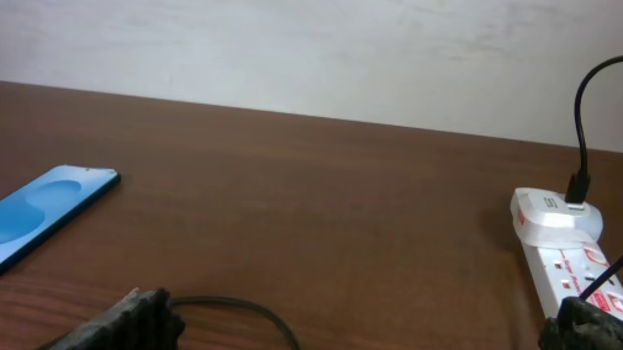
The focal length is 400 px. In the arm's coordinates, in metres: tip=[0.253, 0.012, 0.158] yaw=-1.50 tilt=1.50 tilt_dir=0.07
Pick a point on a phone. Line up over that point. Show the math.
Phone: pixel (22, 218)
Where the gripper would land: below the picture
Offset right in the picture ~ -0.297 m
Offset up in the picture ~ 0.217 m
Picture right, in the arm's axes = (cos(yaw), sin(yaw)) = (cos(-1.50), sin(-1.50)) = (0.071, -0.997)
Picture up, in the arm's axes = (-sin(yaw), cos(yaw)) = (0.997, 0.071)
Move = offset right * picture right + offset up * picture up = -0.297 * (0.071, -0.997) + 0.217 * (0.997, 0.071) = (0.195, 0.312) m
New position = tip + move = (0.253, 0.012) + (0.195, 0.312) = (0.448, 0.324) m
Distance to move = sqrt(0.195**2 + 0.312**2) = 0.368 m
Lined up before moving (within 0.02 m)? 0.368 >= 0.02, so no
